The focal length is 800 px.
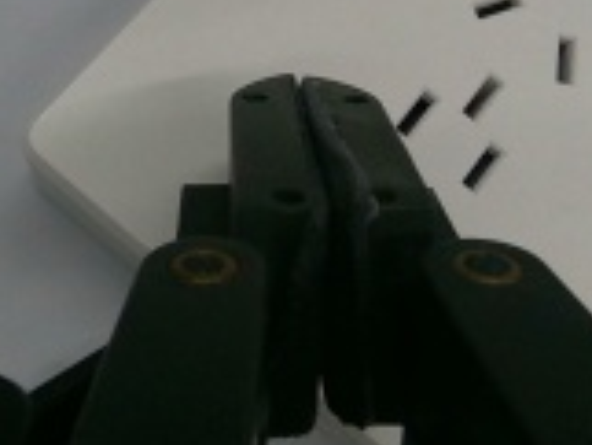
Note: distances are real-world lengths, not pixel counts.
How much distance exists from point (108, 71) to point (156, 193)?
19mm

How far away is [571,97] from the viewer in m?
0.125

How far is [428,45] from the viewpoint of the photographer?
0.122 metres

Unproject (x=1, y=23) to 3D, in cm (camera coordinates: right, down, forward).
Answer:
(-5.2, -3.5, 13.5)

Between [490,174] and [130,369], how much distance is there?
75 mm

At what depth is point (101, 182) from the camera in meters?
0.110

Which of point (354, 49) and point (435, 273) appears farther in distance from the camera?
point (354, 49)

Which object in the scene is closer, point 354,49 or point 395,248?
point 395,248

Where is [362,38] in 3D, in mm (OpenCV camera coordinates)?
(10, -28, 120)

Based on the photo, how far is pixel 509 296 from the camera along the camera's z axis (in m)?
0.072

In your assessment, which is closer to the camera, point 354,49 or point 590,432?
point 590,432

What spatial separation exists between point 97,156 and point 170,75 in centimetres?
1.6

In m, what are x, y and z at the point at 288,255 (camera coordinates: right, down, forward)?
(-0.001, 0.003, 0.078)

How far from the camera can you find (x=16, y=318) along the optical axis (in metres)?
0.129

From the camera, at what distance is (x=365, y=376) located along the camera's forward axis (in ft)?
0.268

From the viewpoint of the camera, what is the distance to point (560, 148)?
0.123m

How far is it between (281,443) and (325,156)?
0.063 metres

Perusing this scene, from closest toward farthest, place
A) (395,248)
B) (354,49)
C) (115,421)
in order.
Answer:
(115,421) < (395,248) < (354,49)

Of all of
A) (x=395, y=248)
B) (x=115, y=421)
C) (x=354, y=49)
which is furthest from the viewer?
(x=354, y=49)

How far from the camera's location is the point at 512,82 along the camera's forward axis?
0.124 metres

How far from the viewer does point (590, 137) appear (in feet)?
0.408

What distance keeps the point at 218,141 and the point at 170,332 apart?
2.12 inches

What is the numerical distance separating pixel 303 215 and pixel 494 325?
2.0cm
